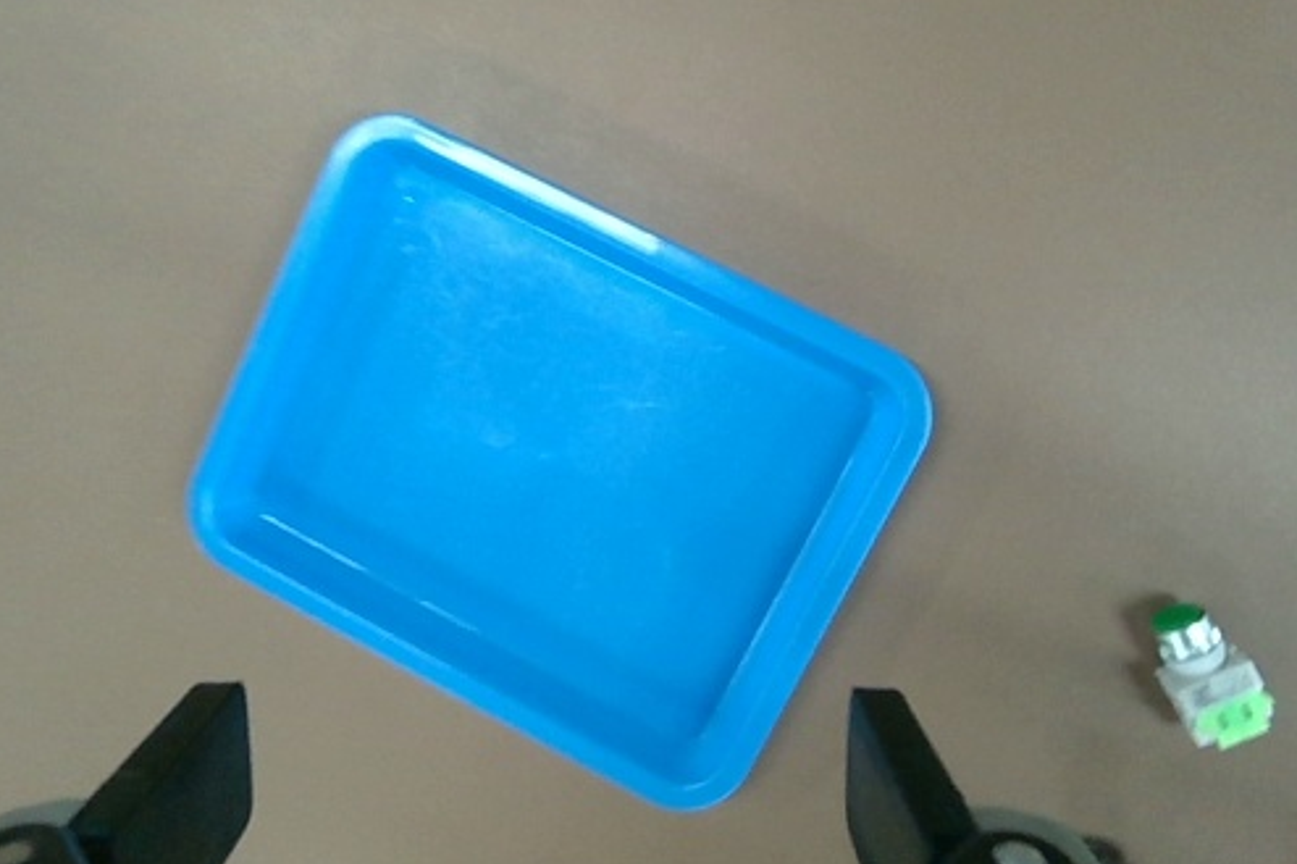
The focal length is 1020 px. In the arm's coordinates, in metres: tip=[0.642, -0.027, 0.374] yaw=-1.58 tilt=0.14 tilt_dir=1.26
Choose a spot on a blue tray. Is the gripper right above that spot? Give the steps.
Blue tray: pixel (589, 479)
Spot straight below the gripper: (692, 445)
Error right in the picture ≈ -0.055 m
Error up in the picture ≈ -0.019 m
Picture right, in the arm's axes = (cos(yaw), sin(yaw)) = (cos(-1.58), sin(-1.58)) = (-0.009, -1.000)
Picture up, in the arm's axes = (-sin(yaw), cos(yaw)) = (1.000, -0.009)
Move = error right × picture right + error up × picture up = -0.055 × (-0.009, -1.000) + (-0.019) × (1.000, -0.009) = (-0.019, 0.055) m
Target = tip + move = (0.642, -0.027) + (-0.019, 0.055) = (0.623, 0.028) m
Distance to move = √((-0.019)² + 0.055²) = 0.058 m
Lined up (within 0.02 m)? 0.058 ≥ 0.02, so no
